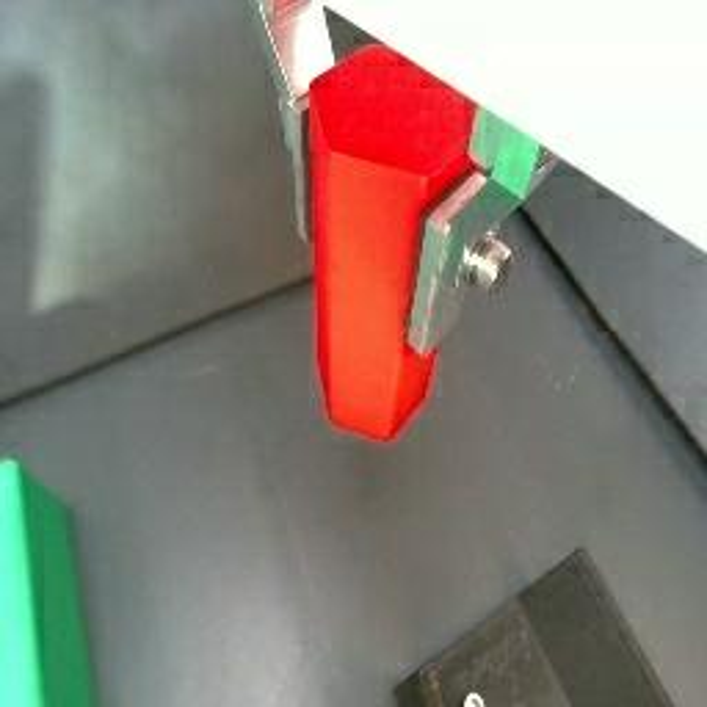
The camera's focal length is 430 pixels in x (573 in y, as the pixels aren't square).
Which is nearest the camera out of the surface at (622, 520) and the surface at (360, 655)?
the surface at (360, 655)
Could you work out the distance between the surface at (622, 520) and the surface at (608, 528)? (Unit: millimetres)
approximately 11mm
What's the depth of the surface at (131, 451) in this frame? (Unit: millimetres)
approximately 271mm
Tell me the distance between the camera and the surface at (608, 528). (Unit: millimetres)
approximately 258mm
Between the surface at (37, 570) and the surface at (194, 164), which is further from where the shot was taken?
the surface at (194, 164)
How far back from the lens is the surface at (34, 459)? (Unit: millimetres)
approximately 267mm
